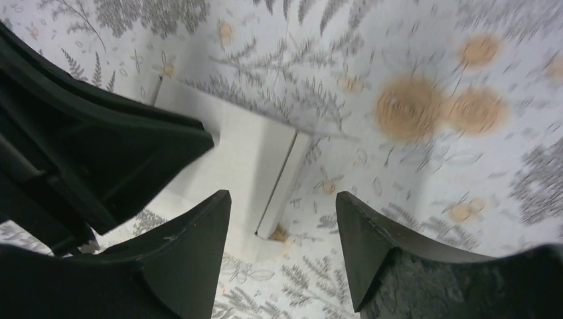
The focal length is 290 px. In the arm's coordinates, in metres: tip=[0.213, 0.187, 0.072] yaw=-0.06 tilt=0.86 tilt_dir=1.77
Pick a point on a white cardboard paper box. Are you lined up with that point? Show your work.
White cardboard paper box: pixel (251, 165)
Going straight down, the gripper lands at: (311, 182)
Offset right in the image ≈ -0.040 m
Offset up in the image ≈ 0.014 m
Image right, in the arm's axes = (cos(yaw), sin(yaw)) = (cos(-0.06), sin(-0.06)) = (0.998, -0.060)
Image up, in the arm's axes = (-sin(yaw), cos(yaw)) = (0.060, 0.998)
Move = offset right × image right + offset up × image up = -0.040 × (0.998, -0.060) + 0.014 × (0.060, 0.998) = (-0.039, 0.016) m
Target = tip + move = (0.213, 0.187) + (-0.039, 0.016) = (0.174, 0.203) m
Length of the move = √((-0.039)² + 0.016²) = 0.042 m
Lined up (within 0.02 m)? 0.042 ≥ 0.02, so no
